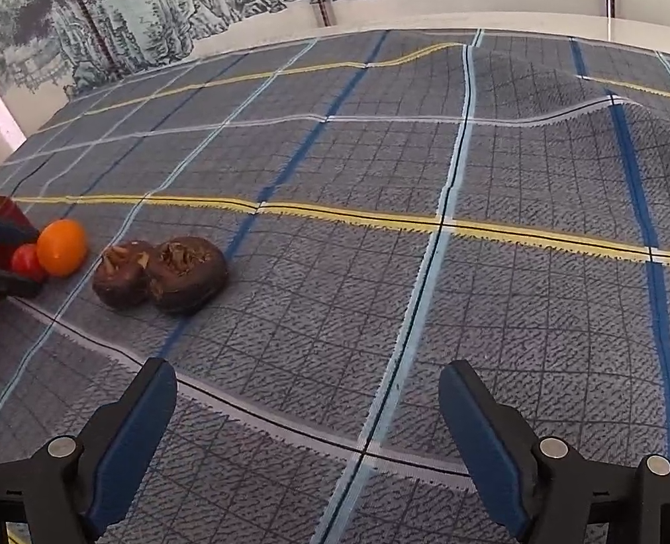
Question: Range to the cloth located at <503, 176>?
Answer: Its depth is about 8 inches.

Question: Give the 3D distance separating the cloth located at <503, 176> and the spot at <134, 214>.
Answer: Around 10 inches.

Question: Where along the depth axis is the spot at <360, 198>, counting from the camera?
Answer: Depth: 9 inches.

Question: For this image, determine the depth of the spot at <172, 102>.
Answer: Somewhere near 17 inches.

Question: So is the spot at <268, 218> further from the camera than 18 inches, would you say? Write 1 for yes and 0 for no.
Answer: 0

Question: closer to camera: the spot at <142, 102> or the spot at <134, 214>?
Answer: The spot at <134, 214>, it seems.

